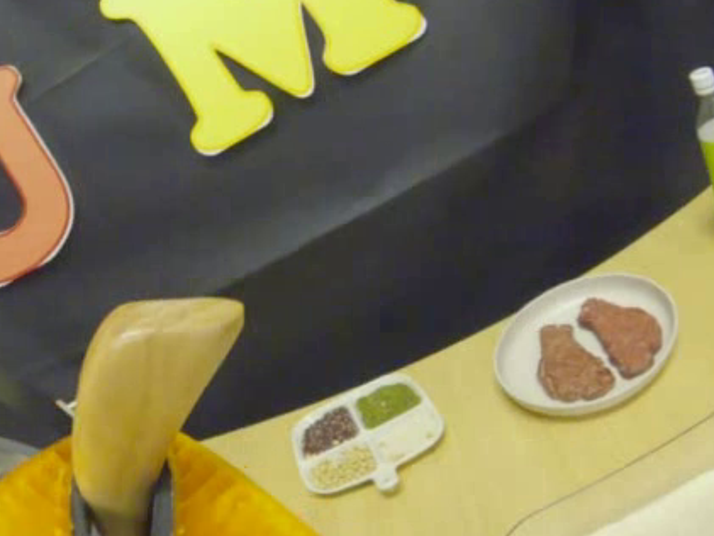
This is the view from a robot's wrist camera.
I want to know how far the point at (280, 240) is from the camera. Estimated at 701 mm.
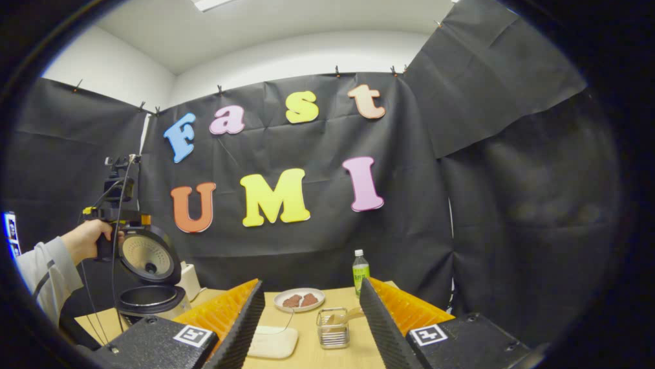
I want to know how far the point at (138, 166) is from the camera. Estimated at 921 mm.
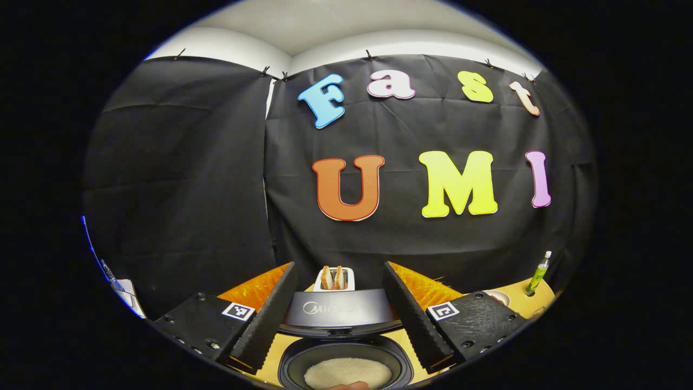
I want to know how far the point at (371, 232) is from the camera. Estimated at 677 mm.
